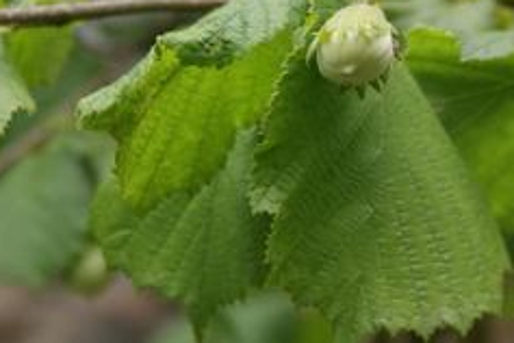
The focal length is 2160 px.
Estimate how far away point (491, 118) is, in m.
0.448
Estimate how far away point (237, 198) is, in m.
0.417
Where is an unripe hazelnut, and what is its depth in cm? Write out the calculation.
Location: (356, 46)
Edge pixels: (322, 74), (387, 18)
Size in the image = √((387 − 322)² + (74 − 18)²) = 86 px
Actual size ≈ 1.5 cm
Distance = focal length × actual size ÷ size in the image = 2160 × 1.5 ÷ 86 = 37.7 cm
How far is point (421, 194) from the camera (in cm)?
40.0
